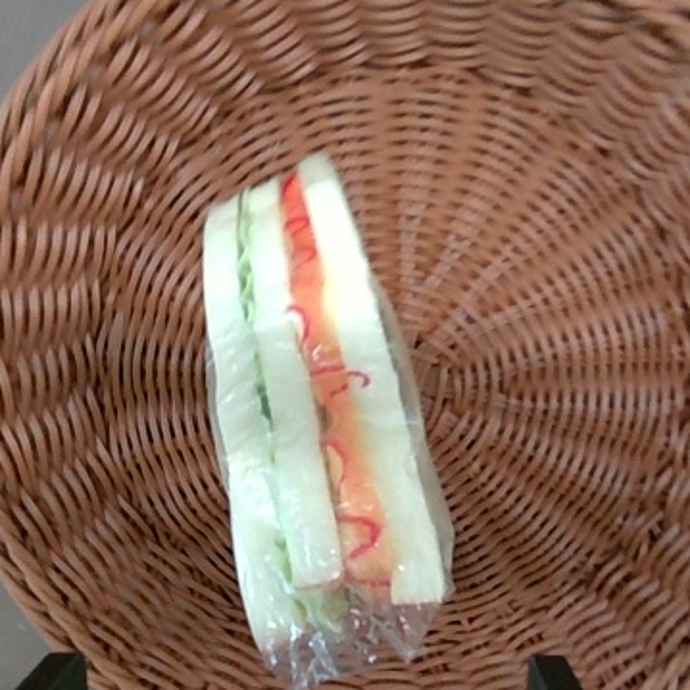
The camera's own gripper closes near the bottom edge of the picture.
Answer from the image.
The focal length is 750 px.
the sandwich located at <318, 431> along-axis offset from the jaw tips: 3.5 centimeters
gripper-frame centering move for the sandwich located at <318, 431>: 0.1 centimeters to the left, 4.6 centimeters up
